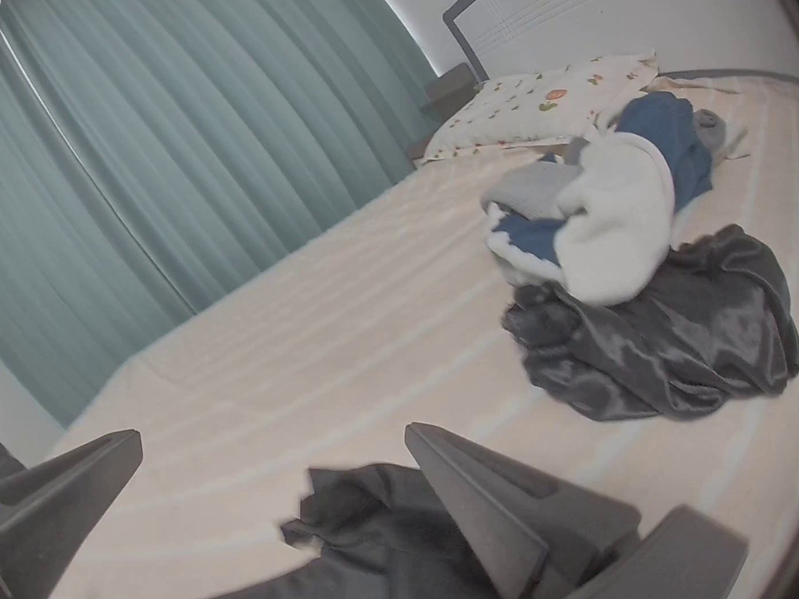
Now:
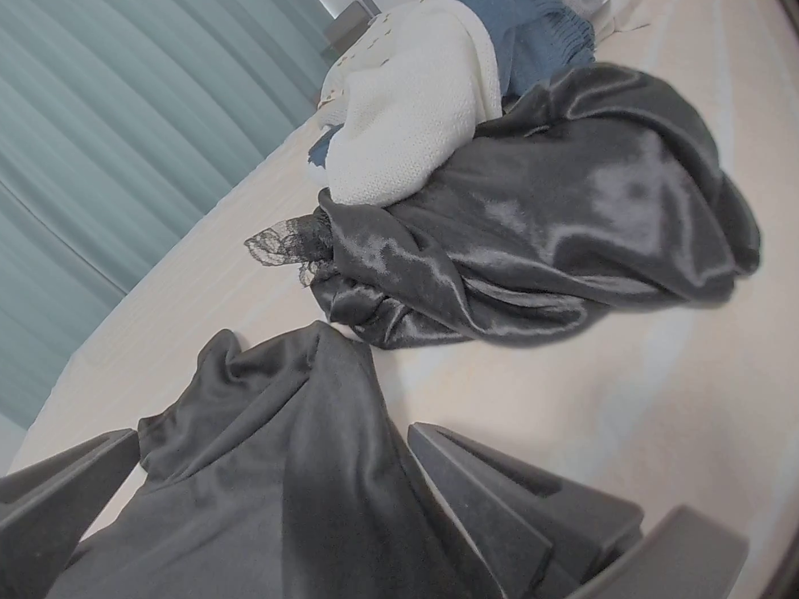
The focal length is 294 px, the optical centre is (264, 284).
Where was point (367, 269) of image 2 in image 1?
[609, 360]
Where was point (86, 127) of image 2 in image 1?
[186, 143]
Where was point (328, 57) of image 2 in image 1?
[426, 113]
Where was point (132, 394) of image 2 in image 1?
[264, 433]
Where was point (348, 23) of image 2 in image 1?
[453, 84]
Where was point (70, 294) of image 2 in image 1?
[136, 300]
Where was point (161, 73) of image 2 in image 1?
[267, 105]
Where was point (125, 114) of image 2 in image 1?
[226, 137]
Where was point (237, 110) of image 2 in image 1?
[334, 153]
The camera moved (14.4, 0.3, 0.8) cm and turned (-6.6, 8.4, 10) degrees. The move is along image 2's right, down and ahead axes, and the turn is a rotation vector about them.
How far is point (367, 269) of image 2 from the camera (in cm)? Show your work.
Same point in image 1: (609, 360)
Lens distortion: too large to triangulate
Estimated depth: about 13.4 cm
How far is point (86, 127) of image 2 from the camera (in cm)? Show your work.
Same point in image 1: (186, 143)
Lens distortion: too large to triangulate
Estimated depth: about 111.8 cm
